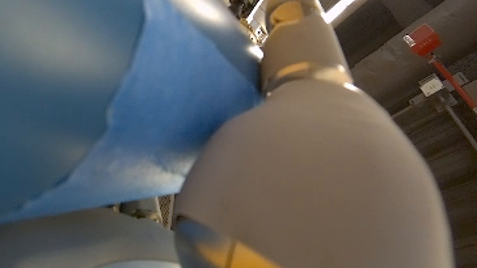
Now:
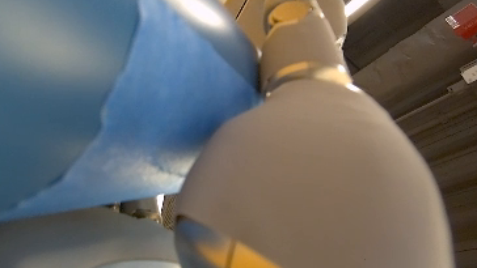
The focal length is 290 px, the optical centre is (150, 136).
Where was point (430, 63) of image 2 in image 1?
[392, 77]
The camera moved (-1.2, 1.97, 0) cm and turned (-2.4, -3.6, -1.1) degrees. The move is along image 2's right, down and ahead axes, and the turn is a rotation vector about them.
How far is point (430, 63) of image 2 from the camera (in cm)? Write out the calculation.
In image 1: (392, 77)
Lens distortion: small, but non-square pixels can throw off triangulation
Depth ≈ 213.6 cm
